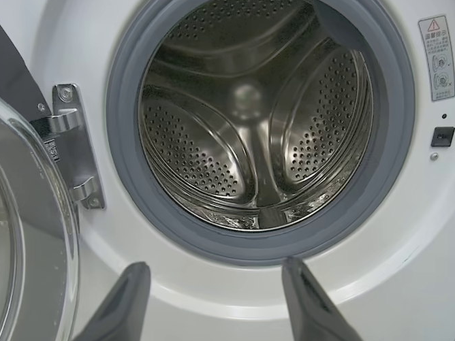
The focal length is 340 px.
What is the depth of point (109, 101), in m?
0.336
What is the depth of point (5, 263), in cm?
27.2
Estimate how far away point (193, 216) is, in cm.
41.2
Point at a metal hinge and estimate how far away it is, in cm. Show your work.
Position in the image: (67, 137)
Edge pixels: (54, 86), (82, 204)
Size in the image = sqrt((82 - 54)^2 + (204 - 86)^2) = 121 px
Real size ≈ 12.1 cm
Depth = focal length * real size / size in the image = 340 * 12.1 / 121 = 34.0 cm
